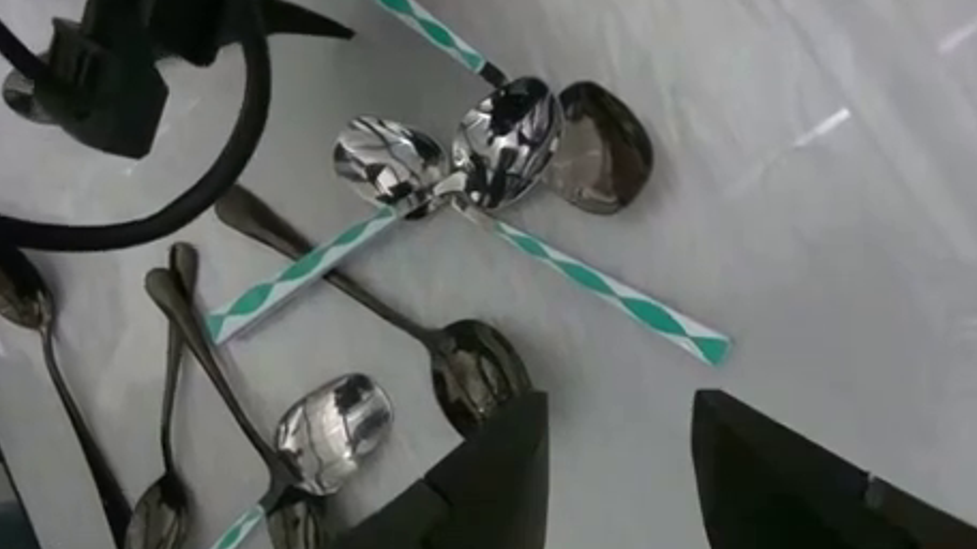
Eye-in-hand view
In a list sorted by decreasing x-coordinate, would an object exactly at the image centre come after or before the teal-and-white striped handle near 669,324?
after
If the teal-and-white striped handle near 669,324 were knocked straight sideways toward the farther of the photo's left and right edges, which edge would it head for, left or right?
left
